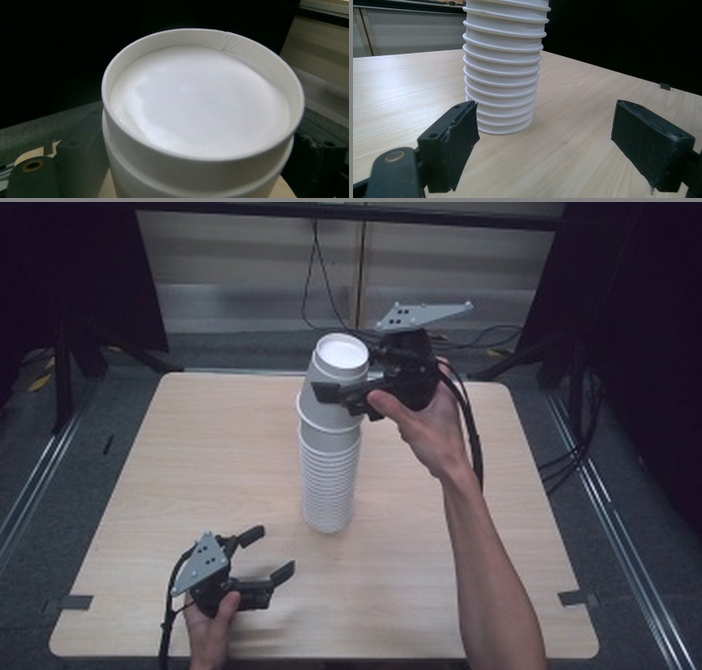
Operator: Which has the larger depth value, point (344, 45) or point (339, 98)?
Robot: Point (339, 98)
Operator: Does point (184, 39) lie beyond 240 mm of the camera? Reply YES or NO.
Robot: NO
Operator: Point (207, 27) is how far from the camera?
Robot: 1196 mm
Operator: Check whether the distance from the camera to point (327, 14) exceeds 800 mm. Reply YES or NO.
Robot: YES
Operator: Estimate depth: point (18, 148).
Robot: 1389 mm
